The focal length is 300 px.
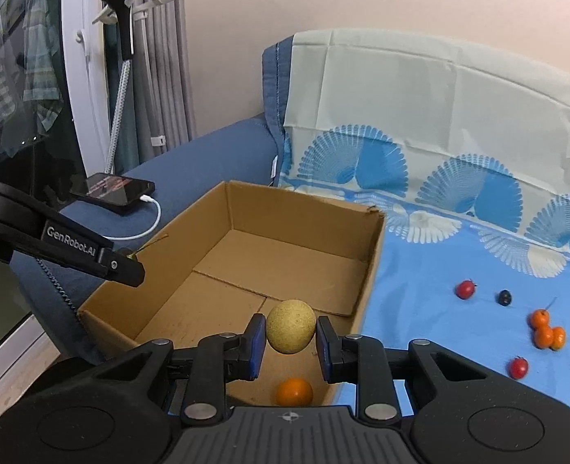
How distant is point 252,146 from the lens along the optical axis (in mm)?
672

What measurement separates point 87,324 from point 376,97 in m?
0.68

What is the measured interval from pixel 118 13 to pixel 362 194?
811 millimetres

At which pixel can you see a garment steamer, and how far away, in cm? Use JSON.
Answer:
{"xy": [125, 37], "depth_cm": 61.5}

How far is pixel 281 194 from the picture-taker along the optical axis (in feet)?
1.62

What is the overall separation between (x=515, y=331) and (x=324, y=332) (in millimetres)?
457

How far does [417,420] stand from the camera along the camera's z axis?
49mm

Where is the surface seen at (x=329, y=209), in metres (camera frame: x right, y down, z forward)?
(0.069, -0.035, 0.472)

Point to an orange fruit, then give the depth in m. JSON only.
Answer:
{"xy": [294, 391], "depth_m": 0.273}

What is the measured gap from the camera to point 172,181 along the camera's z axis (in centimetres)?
49.0

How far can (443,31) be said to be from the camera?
594 millimetres

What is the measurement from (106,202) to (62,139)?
116.6 centimetres

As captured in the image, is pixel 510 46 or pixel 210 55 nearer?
pixel 510 46

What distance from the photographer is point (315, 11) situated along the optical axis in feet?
2.35

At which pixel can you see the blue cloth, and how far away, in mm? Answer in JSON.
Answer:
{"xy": [438, 304], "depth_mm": 438}

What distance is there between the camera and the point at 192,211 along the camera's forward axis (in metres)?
0.45

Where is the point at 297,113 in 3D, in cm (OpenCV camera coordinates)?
(2.9, -28.9, 71.1)

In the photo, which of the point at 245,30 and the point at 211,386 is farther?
the point at 245,30

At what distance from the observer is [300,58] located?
66.6 cm

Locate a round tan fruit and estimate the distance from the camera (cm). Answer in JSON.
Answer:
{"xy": [291, 325], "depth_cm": 12.5}

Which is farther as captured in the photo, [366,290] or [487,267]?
[487,267]
